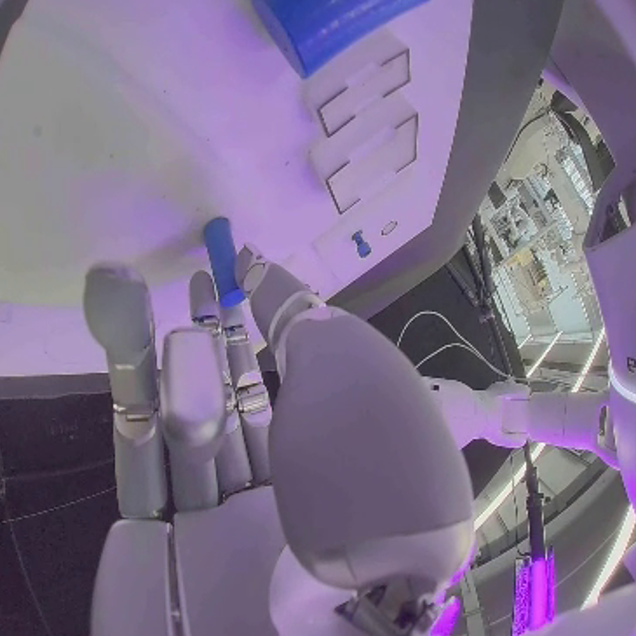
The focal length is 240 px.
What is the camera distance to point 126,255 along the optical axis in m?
0.110

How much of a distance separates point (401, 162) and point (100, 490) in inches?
34.42

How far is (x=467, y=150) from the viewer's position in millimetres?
208

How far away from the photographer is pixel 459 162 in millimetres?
222

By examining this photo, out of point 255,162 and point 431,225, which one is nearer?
point 255,162

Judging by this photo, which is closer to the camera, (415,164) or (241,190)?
(241,190)

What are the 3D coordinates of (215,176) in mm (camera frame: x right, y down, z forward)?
(-54, -63, 112)

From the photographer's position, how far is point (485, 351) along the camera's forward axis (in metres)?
0.680

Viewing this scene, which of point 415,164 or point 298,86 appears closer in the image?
point 298,86

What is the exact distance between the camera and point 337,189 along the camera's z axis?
0.142 m

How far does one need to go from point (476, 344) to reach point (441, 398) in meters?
0.477

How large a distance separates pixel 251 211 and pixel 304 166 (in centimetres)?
4.2

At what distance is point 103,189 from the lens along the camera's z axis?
0.075 m

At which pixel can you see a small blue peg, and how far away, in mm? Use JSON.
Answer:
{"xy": [222, 260], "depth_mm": 118}

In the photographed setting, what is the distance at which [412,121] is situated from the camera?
0.119 metres

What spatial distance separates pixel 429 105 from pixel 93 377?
1.194 ft

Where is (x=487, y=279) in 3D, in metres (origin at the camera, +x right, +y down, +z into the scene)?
(0.552, -0.109, 0.660)

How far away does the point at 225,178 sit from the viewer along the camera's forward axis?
117 mm
